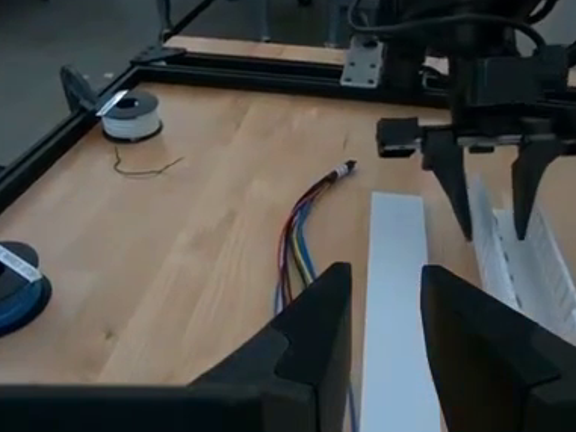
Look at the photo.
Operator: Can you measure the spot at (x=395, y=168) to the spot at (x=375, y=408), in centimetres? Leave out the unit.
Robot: 28.5
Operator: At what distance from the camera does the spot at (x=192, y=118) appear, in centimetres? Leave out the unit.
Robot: 62.4
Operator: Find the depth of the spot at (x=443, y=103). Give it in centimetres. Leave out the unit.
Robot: 62.8
